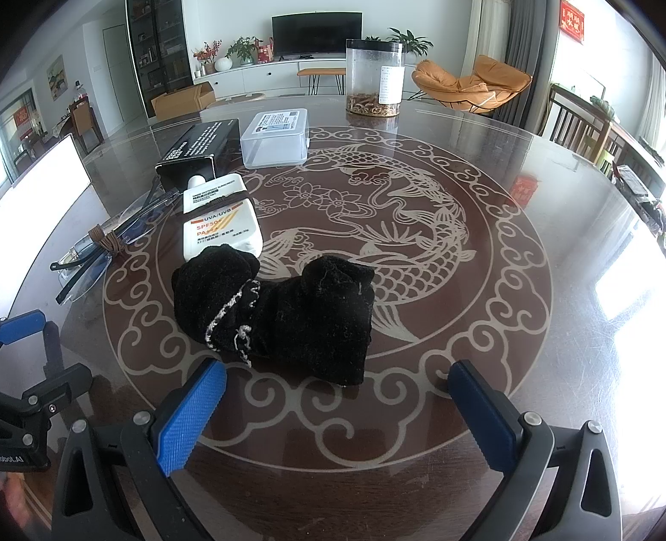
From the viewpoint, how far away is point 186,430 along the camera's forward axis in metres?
0.066

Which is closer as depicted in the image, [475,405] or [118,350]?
[475,405]

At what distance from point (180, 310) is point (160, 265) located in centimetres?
8.1

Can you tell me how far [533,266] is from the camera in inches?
6.13

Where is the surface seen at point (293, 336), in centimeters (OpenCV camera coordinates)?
(-1.4, 2.3, 9.1)

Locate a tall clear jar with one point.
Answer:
(374, 78)

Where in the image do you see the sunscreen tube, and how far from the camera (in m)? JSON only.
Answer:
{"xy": [220, 219], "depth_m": 0.159}

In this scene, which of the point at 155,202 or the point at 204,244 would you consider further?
the point at 155,202

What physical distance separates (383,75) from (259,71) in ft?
8.859

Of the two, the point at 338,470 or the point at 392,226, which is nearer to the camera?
the point at 338,470

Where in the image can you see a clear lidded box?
(275, 138)

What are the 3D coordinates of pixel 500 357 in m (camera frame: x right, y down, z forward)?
(0.090, 0.045, 0.115)

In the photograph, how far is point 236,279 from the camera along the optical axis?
0.333ft

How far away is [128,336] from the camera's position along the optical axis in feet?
0.402

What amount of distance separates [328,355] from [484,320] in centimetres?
9.5

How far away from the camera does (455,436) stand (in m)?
0.092

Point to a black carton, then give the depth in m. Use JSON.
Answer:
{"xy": [198, 146], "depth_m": 0.203}

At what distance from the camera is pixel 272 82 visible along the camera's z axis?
219.2 centimetres

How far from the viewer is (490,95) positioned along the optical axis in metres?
1.185

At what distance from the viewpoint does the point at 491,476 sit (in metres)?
0.076

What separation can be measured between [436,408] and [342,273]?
0.248 ft
